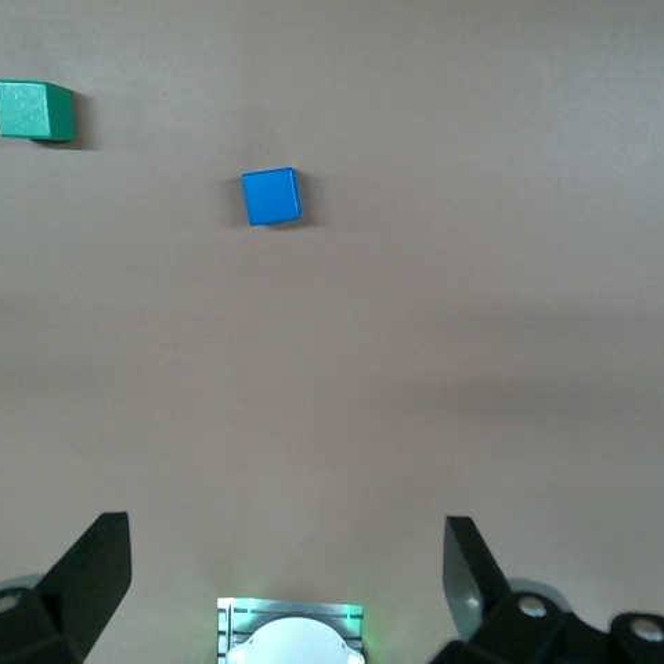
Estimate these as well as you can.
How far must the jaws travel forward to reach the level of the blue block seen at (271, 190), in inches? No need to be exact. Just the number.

15

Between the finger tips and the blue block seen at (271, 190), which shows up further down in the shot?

The finger tips.

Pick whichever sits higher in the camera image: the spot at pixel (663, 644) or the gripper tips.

The gripper tips.

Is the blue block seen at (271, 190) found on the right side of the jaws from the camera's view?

No.

